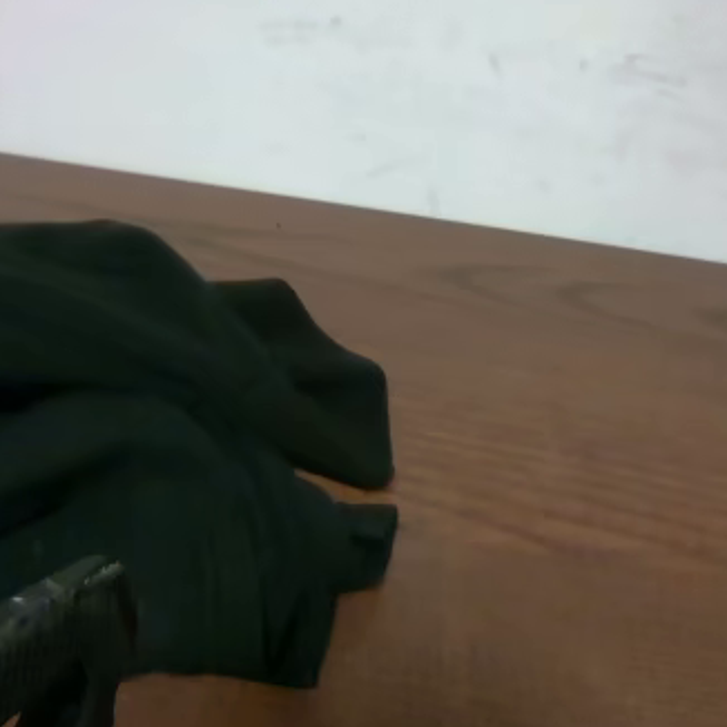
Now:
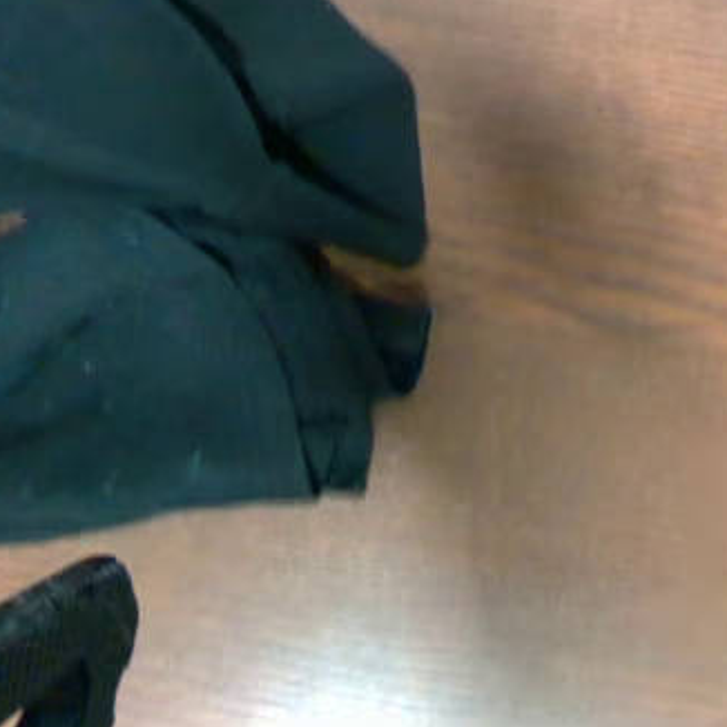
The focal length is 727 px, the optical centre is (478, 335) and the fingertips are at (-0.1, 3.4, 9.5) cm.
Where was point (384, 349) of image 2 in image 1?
[355, 532]
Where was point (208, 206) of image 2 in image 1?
[214, 392]
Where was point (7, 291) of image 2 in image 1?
out of view
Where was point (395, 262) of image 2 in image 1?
[364, 486]
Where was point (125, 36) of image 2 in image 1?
[173, 284]
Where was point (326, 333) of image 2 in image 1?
[301, 516]
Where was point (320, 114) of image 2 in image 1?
[308, 383]
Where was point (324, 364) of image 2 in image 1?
[295, 542]
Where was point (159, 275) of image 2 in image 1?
[155, 435]
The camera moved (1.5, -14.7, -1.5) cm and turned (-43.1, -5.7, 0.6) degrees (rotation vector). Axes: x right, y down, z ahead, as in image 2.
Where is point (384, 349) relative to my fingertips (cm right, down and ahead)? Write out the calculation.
In image 1: (355, 532)
Lens distortion: small
Corrected for the turn = (355, 532) rotated by (43.1, 5.7, -0.6) degrees = (423, -49)
Shift in y = -49 - 349 = -398 px
Pixels from centre = -49 - 335 = -384 px
Depth = (focal length * move down - pixels from centre * move ahead) / shift = (727 * (-14.7) - (-384) * (-1.5)) / (-398) = (-10686.9 - 576) / (-398) = -11262.9 / (-398) = 28.3 cm
Right of the camera = (x - centre x) * depth / focal length = (384 - 478) * 28.3 / 727 = -3.7 cm
Down from the camera = (y - centre y) * depth / focal length = (349 - 335) * 28.3 / 727 = 0.5 cm
Offset = (right, down, depth) - fingertips = (-3.7, 0.5, 28.3) - (-0.1, 3.4, 9.5) = (-3.6, -2.9, 18.8) cm
Is that point where the fingertips would close? no
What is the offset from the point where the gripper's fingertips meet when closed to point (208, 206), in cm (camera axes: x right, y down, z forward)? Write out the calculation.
In image 1: (214, 392)
Lens distortion: small
Corrected for the turn = (214, 392) rotated by (43.1, 5.7, -0.6) degrees = (235, -233)
Shift in y = -233 - 206 = -439 px
Pixels from centre = -233 - 335 = -568 px
Depth = (focal length * move down - pixels from centre * move ahead) / shift = (727 * (-14.7) - (-568) * (-1.5)) / (-439) = (-10686.9 - 852) / (-439) = -11538.9 / (-439) = 26.3 cm
Right of the camera = (x - centre x) * depth / focal length = (208 - 478) * 26.3 / 727 = -9.8 cm
Down from the camera = (y - centre y) * depth / focal length = (206 - 335) * 26.3 / 727 = -4.7 cm
Offset = (right, down, depth) - fingertips = (-9.8, -4.7, 26.3) - (-0.1, 3.4, 9.5) = (-9.7, -8.1, 16.8) cm
Is that point where the fingertips would close? no
